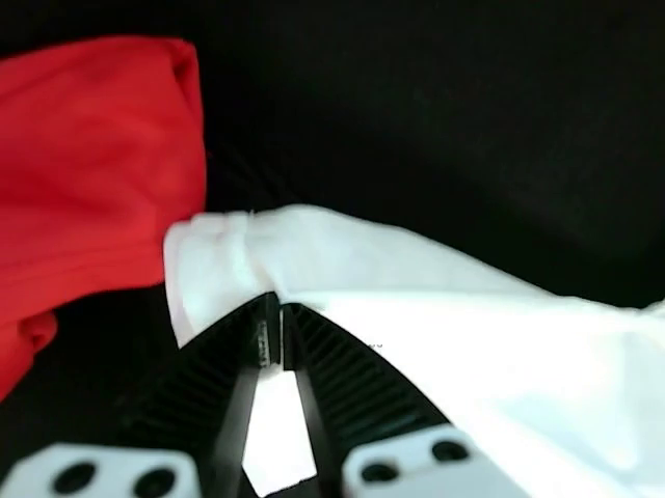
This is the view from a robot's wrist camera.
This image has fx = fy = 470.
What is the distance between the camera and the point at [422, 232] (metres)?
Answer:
0.192 metres.
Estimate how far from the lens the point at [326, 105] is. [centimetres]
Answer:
19.4 centimetres.
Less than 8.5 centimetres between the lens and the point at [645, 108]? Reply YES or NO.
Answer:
NO.
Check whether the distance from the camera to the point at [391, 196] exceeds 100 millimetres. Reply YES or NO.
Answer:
YES.
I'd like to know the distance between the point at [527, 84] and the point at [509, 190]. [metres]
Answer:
0.040 metres.
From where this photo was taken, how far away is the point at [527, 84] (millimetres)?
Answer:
179 millimetres.
